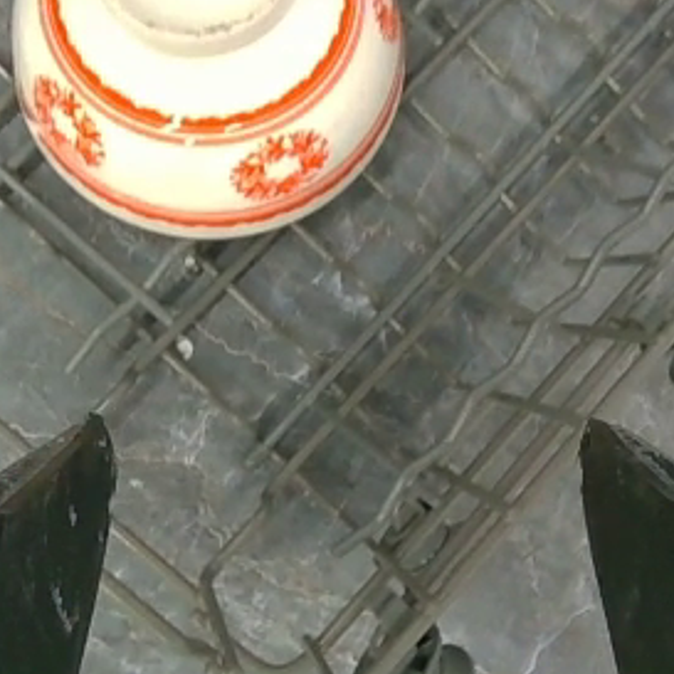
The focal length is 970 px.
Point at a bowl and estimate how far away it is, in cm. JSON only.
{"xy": [211, 53], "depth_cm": 23.2}
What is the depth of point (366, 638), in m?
0.329
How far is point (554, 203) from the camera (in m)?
0.340
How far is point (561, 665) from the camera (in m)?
0.350
